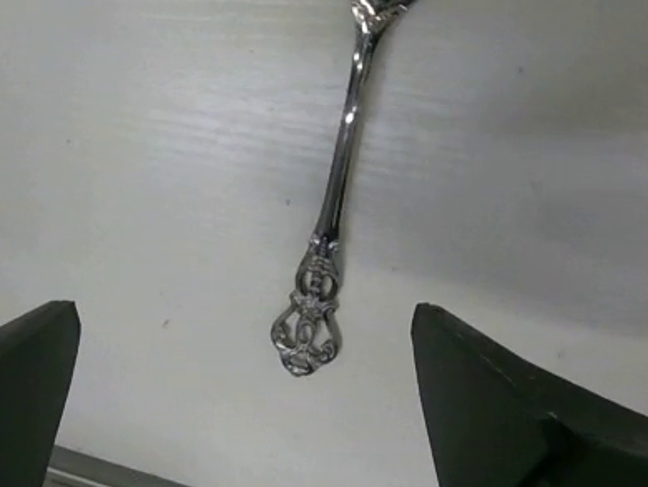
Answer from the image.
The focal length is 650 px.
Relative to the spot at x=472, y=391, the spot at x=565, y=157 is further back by 0.072m.
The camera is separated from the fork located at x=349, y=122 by 0.190m.
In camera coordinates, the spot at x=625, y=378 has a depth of 0.215m.
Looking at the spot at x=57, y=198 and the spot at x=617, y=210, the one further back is the spot at x=57, y=198.
